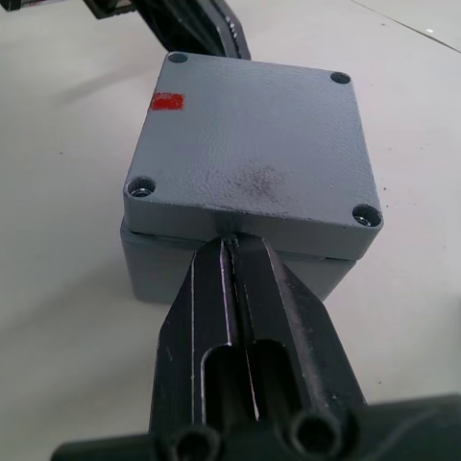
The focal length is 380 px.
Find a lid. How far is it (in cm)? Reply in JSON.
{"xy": [254, 144], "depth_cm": 11.0}
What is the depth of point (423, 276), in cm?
16.2
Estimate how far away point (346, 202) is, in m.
0.10
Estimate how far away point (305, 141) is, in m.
0.11
